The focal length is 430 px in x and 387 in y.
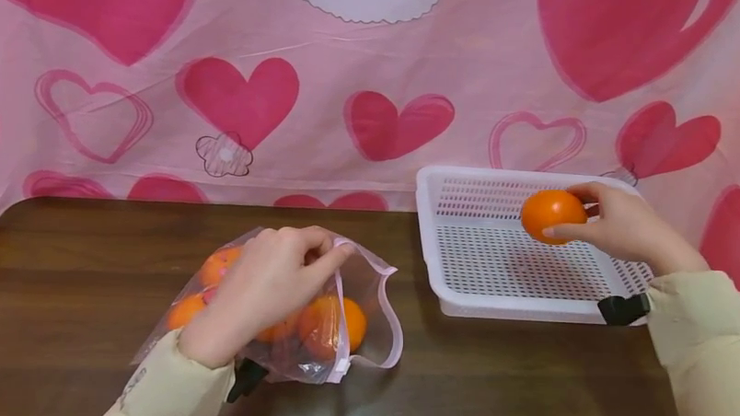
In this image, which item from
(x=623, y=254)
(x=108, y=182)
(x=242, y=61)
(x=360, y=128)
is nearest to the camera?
(x=623, y=254)

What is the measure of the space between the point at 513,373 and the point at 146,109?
59.9cm

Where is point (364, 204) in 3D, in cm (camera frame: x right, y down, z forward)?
(-1.0, -0.6, 71.8)

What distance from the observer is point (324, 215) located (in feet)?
2.442

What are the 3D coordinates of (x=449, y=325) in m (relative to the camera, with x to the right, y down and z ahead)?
(0.107, 0.174, 0.585)

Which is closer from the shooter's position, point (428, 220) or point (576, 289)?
point (428, 220)

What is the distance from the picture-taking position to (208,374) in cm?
30.7

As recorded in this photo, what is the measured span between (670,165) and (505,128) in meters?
0.271

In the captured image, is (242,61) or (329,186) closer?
(242,61)

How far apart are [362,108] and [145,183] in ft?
1.227

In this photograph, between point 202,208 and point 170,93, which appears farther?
point 202,208

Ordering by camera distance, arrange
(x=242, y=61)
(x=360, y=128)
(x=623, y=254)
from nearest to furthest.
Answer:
(x=623, y=254) < (x=242, y=61) < (x=360, y=128)

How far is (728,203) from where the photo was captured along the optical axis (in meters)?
0.554

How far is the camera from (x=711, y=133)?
587mm

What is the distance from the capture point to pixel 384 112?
57.2 centimetres

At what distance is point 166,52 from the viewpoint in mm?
490

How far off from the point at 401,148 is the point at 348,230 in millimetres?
180

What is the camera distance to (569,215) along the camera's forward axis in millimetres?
522

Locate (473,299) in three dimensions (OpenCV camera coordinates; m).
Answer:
(0.118, 0.116, 0.498)

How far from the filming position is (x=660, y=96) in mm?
597

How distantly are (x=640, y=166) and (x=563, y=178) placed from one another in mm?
127

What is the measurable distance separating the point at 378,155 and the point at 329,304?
11.45 inches

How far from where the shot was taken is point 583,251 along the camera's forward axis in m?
0.686
